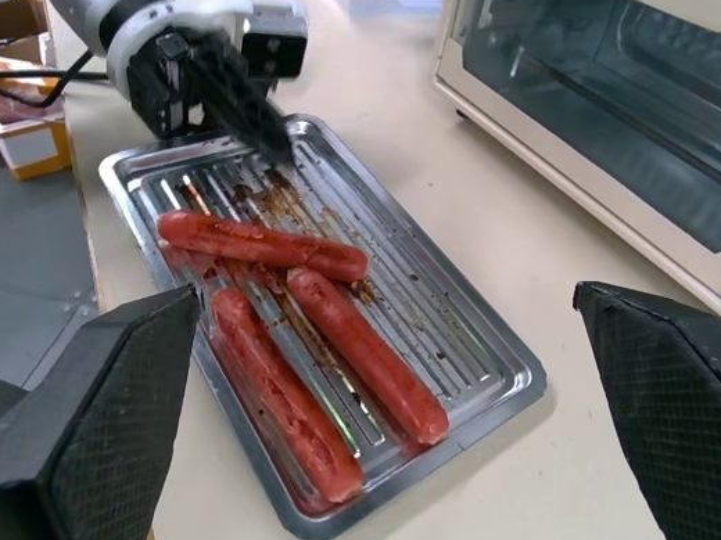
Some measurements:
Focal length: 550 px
<question>Work out which of the surface at (466,168) and the surface at (645,391) is closer to the camera. Answer in a sentence.</question>
<answer>Between the surface at (466,168) and the surface at (645,391), the one more in the foreground is the surface at (645,391).</answer>
<question>Range to the surface at (627,410), in cm? Tell me briefly.</question>
<answer>The surface at (627,410) is at a depth of 8.4 centimeters.</answer>
<question>Could you estimate how far the surface at (149,453) is from the camera, in cm? Answer in a sentence.</question>
<answer>The surface at (149,453) appears at a camera distance of 7.6 centimeters.</answer>
<question>What distance separates the surface at (296,317) from the camera, in cm? Answer in a sentence.</question>
<answer>The estimated depth of the surface at (296,317) from the camera is 27.1 centimeters.</answer>
<question>what depth is the surface at (413,349) at
Report lengths in cm. Answer in a sentence.</question>
<answer>Seen from the camera, the surface at (413,349) lies at a depth of 27.7 centimeters.</answer>
